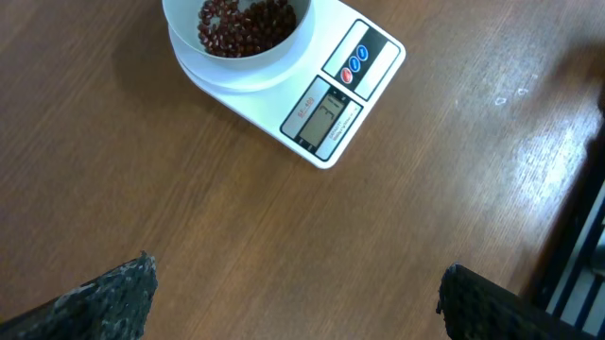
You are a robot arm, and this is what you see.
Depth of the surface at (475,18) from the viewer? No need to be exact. 33 centimeters
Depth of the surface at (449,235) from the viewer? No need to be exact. 30 centimeters
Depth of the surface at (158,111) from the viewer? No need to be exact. 32 centimeters
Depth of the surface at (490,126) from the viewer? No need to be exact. 31 centimeters
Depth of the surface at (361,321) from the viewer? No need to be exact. 29 centimeters
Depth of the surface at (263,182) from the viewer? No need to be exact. 31 centimeters
